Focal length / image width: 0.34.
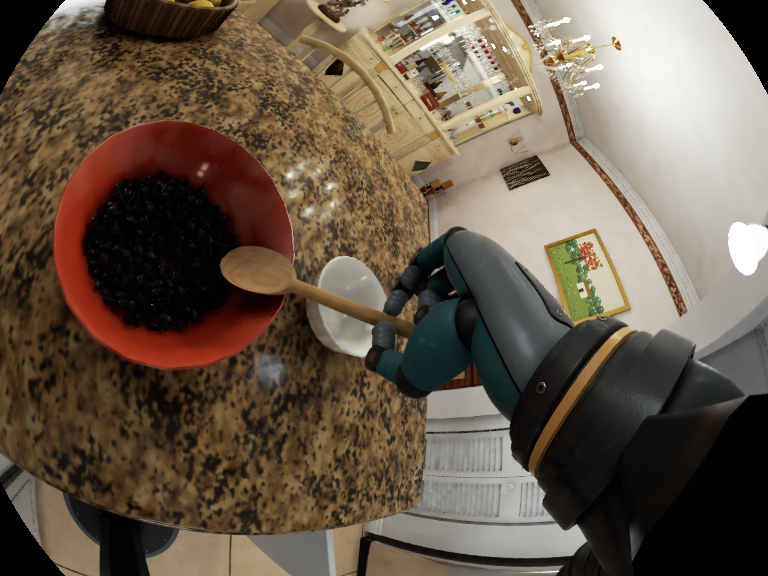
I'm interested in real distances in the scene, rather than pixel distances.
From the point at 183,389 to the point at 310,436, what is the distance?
16.1cm

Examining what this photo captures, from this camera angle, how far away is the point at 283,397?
26.3cm

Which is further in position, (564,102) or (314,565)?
(564,102)

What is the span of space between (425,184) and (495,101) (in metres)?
1.471

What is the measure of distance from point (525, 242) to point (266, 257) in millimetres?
2746

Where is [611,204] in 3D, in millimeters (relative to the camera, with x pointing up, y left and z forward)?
(870, -2369, 1861)

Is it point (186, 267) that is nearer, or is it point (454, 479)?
point (186, 267)

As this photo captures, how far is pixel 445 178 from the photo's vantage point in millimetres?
3443

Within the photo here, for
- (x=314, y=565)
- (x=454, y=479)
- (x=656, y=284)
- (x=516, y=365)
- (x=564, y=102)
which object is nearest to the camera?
(x=516, y=365)

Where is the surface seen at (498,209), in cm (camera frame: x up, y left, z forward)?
(96.0, -140.0, 285.9)

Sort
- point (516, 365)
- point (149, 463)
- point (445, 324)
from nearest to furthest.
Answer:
point (516, 365), point (445, 324), point (149, 463)

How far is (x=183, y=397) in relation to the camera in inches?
6.84

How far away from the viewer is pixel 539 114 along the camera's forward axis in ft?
6.925

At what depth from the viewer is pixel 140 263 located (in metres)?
0.149

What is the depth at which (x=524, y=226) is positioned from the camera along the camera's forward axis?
2.505 m

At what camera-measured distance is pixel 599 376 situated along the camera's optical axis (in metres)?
0.044

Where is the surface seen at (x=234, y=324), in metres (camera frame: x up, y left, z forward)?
(-0.032, 0.132, 0.201)

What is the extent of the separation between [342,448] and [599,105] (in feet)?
10.797

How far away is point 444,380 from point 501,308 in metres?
0.045

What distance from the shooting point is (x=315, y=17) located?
1.637 m

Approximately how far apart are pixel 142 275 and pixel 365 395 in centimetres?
32.9

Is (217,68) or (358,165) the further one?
(358,165)

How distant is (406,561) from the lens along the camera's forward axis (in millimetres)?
873
